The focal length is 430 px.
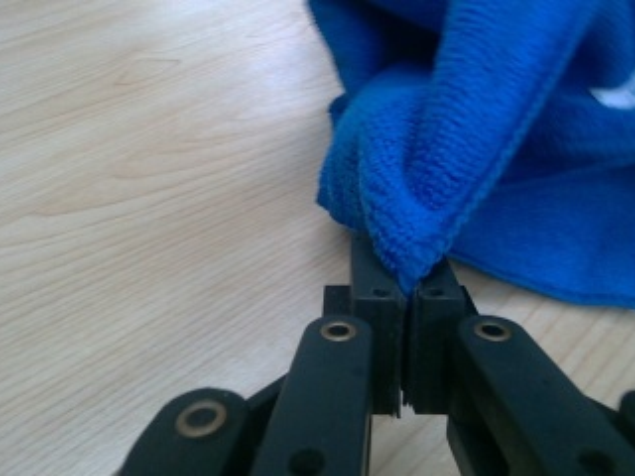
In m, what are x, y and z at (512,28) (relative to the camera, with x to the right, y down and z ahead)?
(0.039, -0.042, 0.083)

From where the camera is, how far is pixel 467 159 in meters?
0.086

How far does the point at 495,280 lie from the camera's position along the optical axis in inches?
5.95

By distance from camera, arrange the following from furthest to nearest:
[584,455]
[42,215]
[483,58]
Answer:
[42,215], [483,58], [584,455]

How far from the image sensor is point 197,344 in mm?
137

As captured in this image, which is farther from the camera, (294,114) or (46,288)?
(294,114)

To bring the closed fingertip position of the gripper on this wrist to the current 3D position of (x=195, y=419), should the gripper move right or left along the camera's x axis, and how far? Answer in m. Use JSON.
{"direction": "left", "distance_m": 0.034}

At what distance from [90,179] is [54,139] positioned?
28mm

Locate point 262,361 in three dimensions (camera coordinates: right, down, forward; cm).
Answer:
(-1.7, 3.8, 13.4)

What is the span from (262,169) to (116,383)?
0.303 ft

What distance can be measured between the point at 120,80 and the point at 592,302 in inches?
8.58

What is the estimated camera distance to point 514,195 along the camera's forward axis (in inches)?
6.40

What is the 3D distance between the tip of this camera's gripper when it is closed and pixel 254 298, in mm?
52

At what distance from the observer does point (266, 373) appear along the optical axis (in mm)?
132

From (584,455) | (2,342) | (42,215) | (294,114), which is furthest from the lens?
(294,114)

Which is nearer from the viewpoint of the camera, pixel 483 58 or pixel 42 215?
pixel 483 58

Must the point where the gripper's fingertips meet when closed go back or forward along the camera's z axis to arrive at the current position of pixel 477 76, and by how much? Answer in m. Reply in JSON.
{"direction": "back", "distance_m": 0.029}

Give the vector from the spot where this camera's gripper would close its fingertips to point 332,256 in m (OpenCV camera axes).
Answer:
(-0.012, -0.001, 0.043)

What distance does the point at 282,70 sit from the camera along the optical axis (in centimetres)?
21.2

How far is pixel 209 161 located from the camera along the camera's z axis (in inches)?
7.00

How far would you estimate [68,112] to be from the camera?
191 mm

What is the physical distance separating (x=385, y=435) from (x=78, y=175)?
0.147 meters

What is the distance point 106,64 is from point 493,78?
19.1 centimetres

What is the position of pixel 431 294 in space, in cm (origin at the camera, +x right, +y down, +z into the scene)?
(2.1, 1.1, 8.0)

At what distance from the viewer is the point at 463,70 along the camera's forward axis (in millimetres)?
85

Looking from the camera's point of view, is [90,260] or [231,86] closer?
[90,260]

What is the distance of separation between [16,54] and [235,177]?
0.130 m
